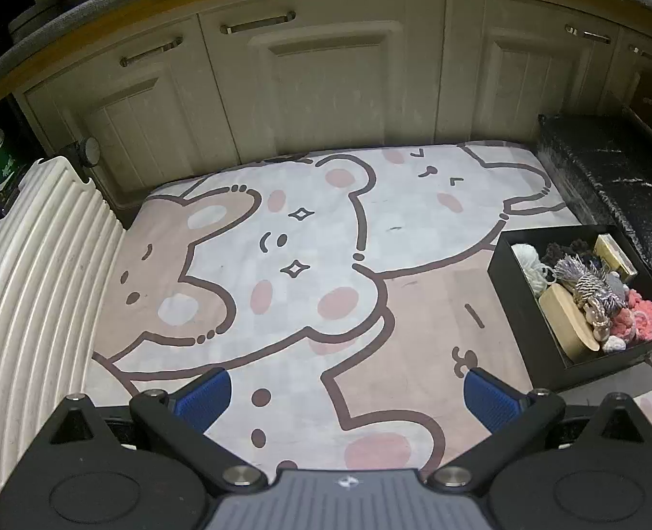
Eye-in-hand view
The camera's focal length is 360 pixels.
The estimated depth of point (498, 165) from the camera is 22in.
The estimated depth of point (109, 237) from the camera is 21in.
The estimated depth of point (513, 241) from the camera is 15in.
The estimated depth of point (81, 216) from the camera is 18in.
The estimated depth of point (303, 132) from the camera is 23in.
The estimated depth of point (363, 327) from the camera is 15in.
